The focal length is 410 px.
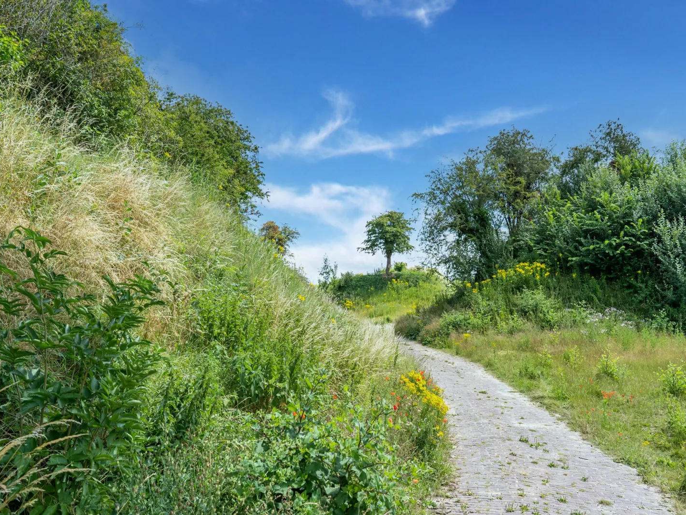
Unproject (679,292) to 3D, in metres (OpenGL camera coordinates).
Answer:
(10.08, -1.05, -12.04)

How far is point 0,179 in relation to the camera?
15.2ft

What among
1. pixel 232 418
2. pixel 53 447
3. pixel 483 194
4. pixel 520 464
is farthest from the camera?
pixel 483 194

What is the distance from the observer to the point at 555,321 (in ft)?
37.6

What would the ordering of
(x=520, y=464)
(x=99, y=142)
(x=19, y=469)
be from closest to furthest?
(x=19, y=469)
(x=520, y=464)
(x=99, y=142)

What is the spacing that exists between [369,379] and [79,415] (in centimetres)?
387

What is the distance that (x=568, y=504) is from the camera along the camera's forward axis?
11.8 ft

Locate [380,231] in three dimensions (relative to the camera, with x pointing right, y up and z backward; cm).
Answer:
(334, 227, -3581)

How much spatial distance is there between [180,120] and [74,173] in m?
9.31

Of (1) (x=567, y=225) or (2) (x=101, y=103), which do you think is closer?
(2) (x=101, y=103)

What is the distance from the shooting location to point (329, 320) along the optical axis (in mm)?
6335

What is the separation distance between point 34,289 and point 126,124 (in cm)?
576

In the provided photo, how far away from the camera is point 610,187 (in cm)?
1565

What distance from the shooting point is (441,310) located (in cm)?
1613

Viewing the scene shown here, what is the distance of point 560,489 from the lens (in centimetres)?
389

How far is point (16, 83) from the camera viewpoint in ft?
21.0

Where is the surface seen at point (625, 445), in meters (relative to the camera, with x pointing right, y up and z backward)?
(3.45, -2.30, -4.94)

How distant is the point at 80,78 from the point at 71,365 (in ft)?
23.1

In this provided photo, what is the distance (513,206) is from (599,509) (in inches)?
755

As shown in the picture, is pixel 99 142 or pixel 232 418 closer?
pixel 232 418

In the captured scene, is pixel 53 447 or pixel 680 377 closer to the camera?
pixel 53 447

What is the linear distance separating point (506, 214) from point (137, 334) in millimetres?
20035

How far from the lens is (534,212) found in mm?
19463
